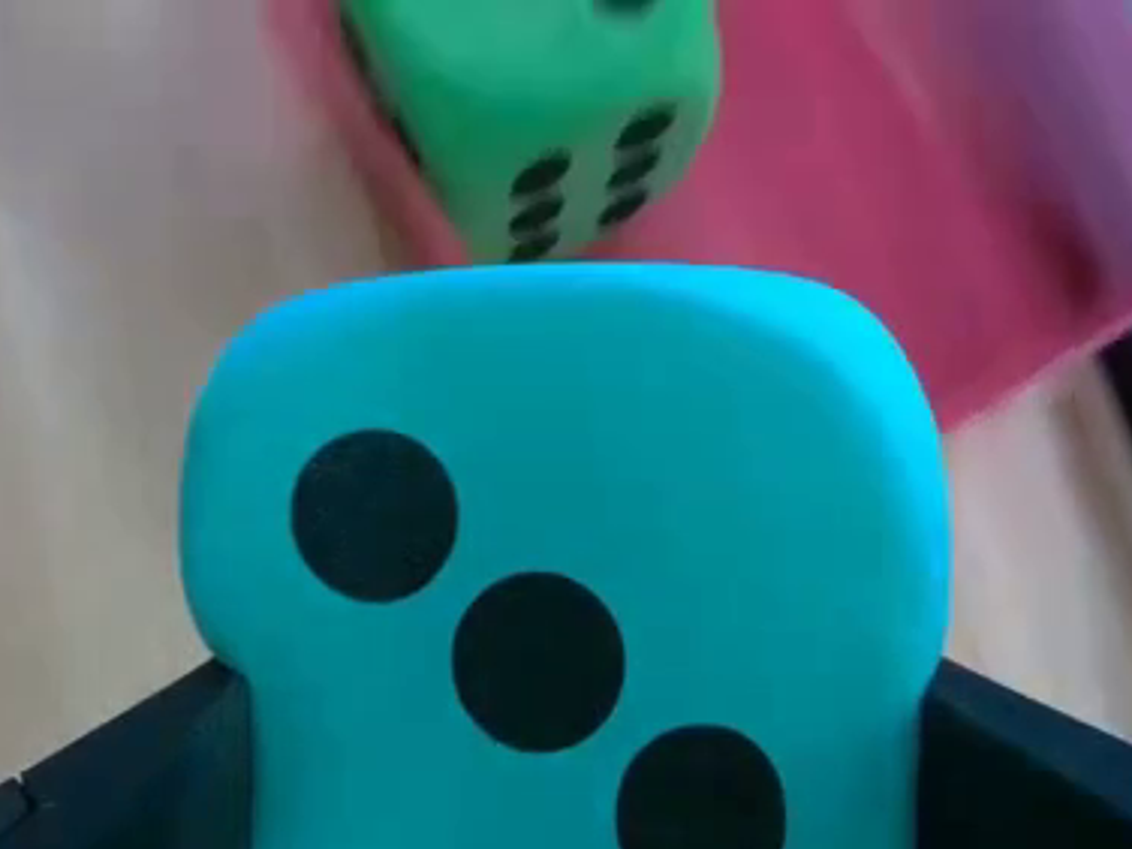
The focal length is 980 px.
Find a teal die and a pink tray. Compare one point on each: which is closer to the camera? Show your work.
Teal die: pixel (567, 537), depth ≈ 9.3 cm
Pink tray: pixel (967, 164), depth ≈ 31.0 cm
Compare the depths: 9.3 < 31.0
Closer to the camera: teal die
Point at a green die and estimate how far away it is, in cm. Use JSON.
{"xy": [546, 94], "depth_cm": 22.1}
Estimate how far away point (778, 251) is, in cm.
30.4
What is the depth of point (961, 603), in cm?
28.7
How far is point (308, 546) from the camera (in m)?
0.096
